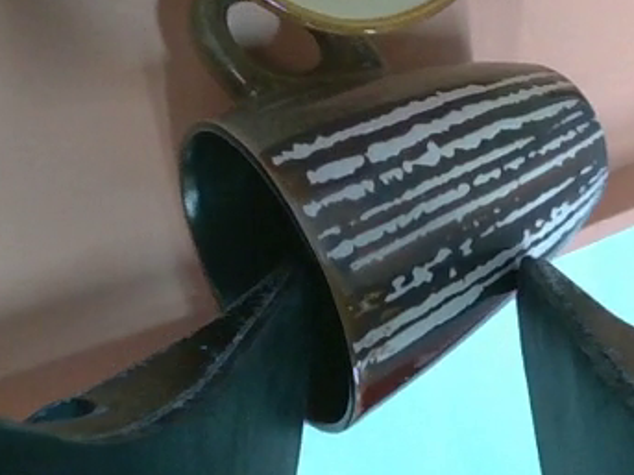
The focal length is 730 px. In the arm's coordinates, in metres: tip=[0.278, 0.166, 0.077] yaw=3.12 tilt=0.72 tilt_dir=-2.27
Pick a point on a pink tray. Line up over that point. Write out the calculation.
Pink tray: at (15, 84)
Where the gripper would land: (414, 277)
Offset right in the image ≈ -0.067 m
Offset up in the image ≈ 0.038 m
Image right, in the arm's axes = (cos(yaw), sin(yaw)) = (cos(3.12), sin(3.12)) = (-1.000, 0.022)
Image up, in the arm's axes = (-sin(yaw), cos(yaw)) = (-0.022, -1.000)
Move = offset right × image right + offset up × image up = -0.067 × (-1.000, 0.022) + 0.038 × (-0.022, -1.000) = (0.066, -0.039) m
Goal = tip + move = (0.278, 0.166) + (0.066, -0.039) = (0.344, 0.127) m
Length of the move = √(0.066² + (-0.039)²) = 0.077 m
Already lined up (within 0.02 m)? 0.077 ≥ 0.02, so no
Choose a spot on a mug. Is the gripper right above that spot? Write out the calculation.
Mug: at (414, 182)
Where the gripper would land: (414, 277)
Offset right in the image ≈ -0.008 m
Offset up in the image ≈ 0.026 m
Image right, in the arm's axes = (cos(yaw), sin(yaw)) = (cos(3.12), sin(3.12)) = (-1.000, 0.022)
Image up, in the arm's axes = (-sin(yaw), cos(yaw)) = (-0.022, -1.000)
Move = offset right × image right + offset up × image up = -0.008 × (-1.000, 0.022) + 0.026 × (-0.022, -1.000) = (0.007, -0.026) m
Goal = tip + move = (0.278, 0.166) + (0.007, -0.026) = (0.285, 0.140) m
Length of the move = √(0.007² + (-0.026)²) = 0.027 m
Lined up (within 0.02 m)? 0.027 ≥ 0.02, so no
